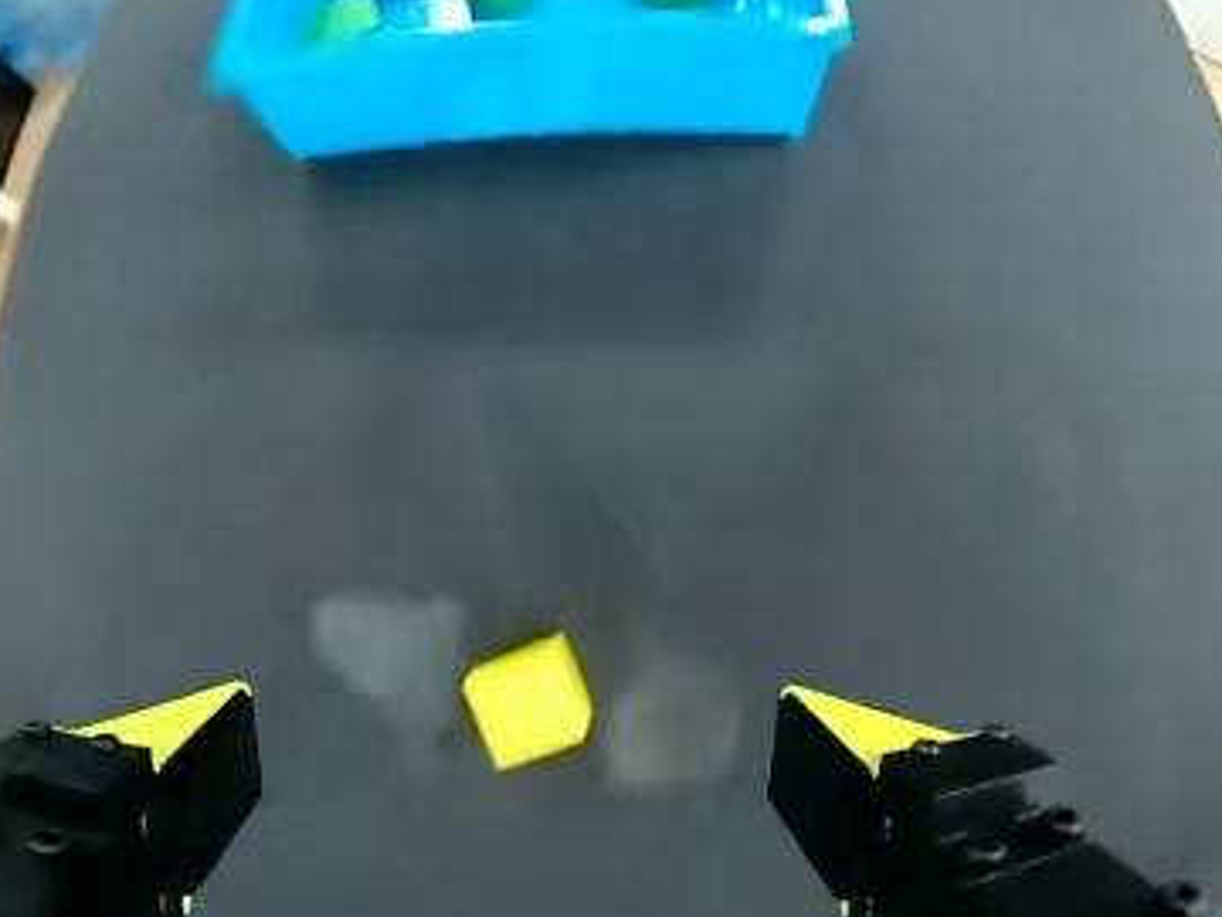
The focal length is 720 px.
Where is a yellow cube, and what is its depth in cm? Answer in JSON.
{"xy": [527, 694], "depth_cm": 21.0}
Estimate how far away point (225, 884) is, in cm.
24.1
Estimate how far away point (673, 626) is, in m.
0.23
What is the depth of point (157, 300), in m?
0.30
